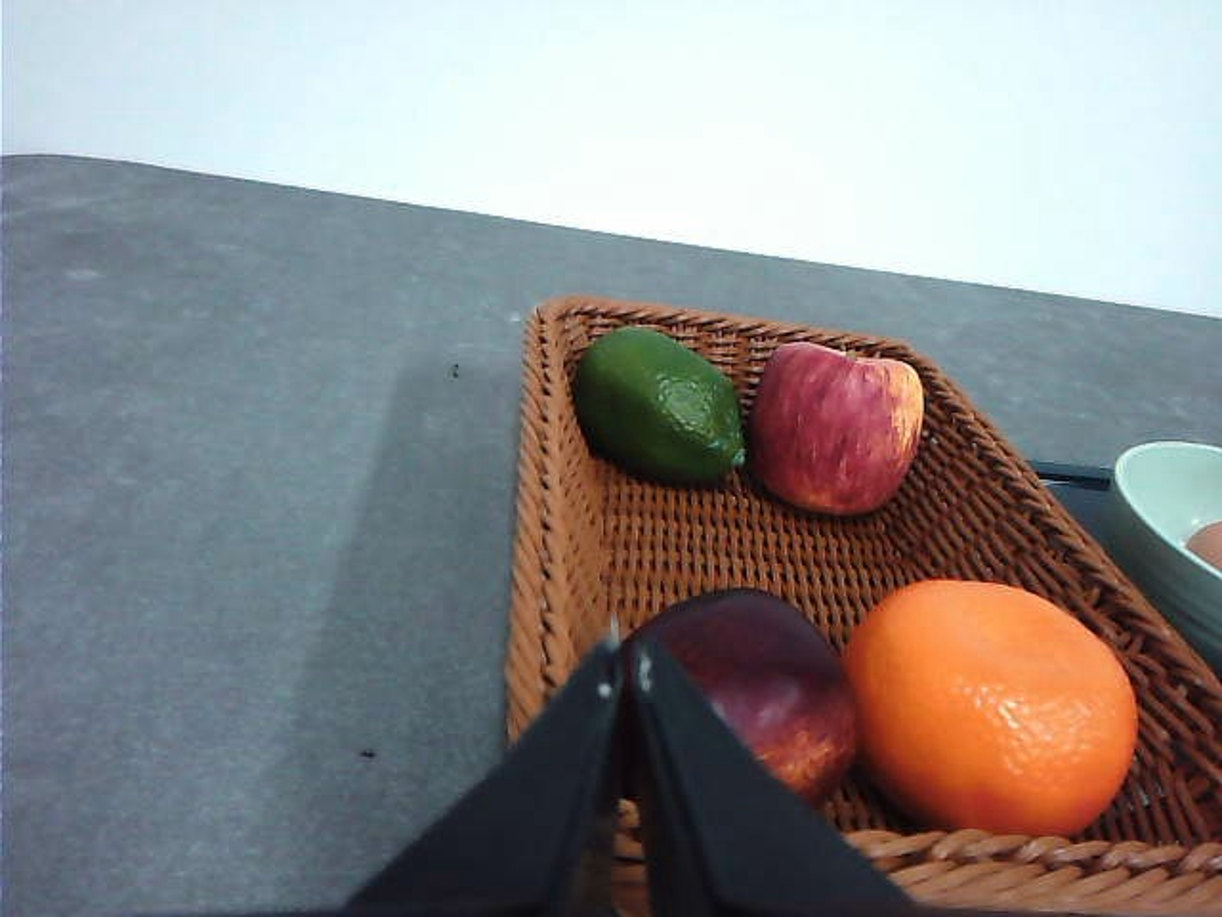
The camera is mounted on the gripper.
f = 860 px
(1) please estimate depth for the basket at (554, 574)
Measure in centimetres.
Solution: About 23.0 centimetres.
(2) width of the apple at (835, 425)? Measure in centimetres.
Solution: About 6.9 centimetres.
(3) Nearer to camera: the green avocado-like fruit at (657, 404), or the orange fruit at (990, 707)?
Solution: The orange fruit.
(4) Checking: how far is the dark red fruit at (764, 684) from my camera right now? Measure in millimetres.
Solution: About 206 millimetres.
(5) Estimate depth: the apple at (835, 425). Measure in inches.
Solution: About 13.4 inches.
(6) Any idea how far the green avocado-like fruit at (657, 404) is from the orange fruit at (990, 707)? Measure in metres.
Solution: About 0.178 metres.
